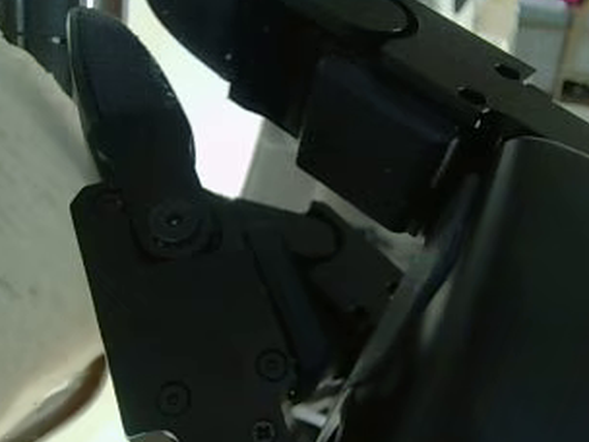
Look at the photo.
In this picture, how far from the camera is the spot at pixel column 436, row 92? Answer: ~9.3 centimeters.
How much farther from the camera is the spot at pixel column 223, row 177 than the spot at pixel column 576, row 344? Answer: ~51.0 centimeters.
What is the depth value of the spot at pixel column 555, row 429? Answer: ~5.4 centimeters.
What distance is the spot at pixel column 405, row 150 from the camera at? Answer: ~9.7 centimeters.
